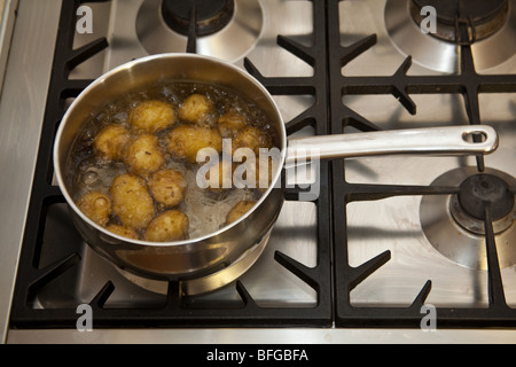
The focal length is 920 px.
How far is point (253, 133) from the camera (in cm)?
81.9
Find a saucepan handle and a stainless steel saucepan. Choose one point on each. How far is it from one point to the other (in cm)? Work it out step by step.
Saucepan handle: pixel (396, 143), depth ~ 76.7 cm
Stainless steel saucepan: pixel (267, 205), depth ~ 76.2 cm
Gap across the image ~ 11.9 cm
Depth gap = 76.7 - 76.2 = 0.5 cm
Straight-line distance = sqrt(gap across the image**2 + depth gap**2) = sqrt(11.9**2 + 0.5**2) = 11.9 cm
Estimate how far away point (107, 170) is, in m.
0.83
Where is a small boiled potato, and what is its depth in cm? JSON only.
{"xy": [132, 201], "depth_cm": 79.2}
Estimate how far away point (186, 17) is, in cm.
92.6
